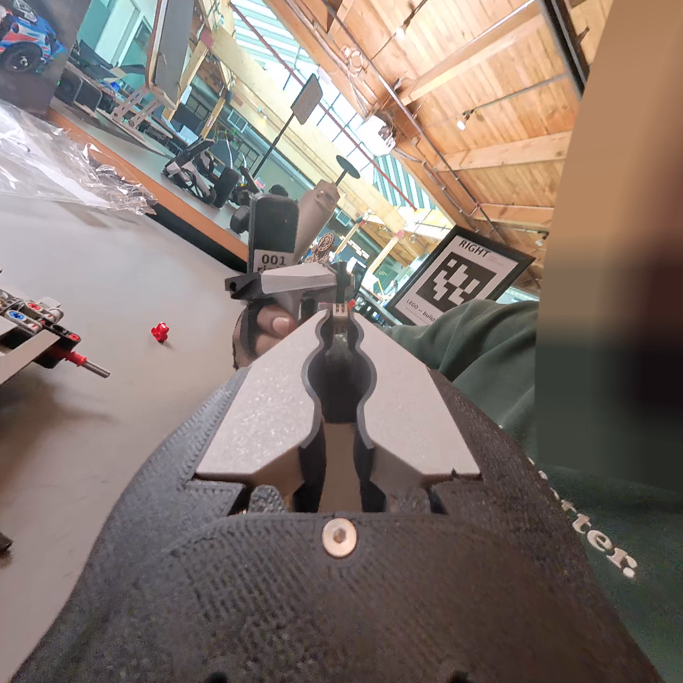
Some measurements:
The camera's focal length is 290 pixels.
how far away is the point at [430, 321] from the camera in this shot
30.4 in
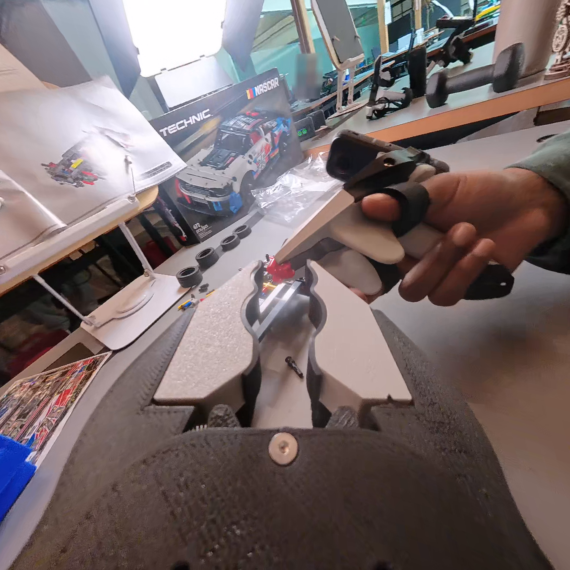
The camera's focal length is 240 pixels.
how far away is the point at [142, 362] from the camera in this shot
2.9 in
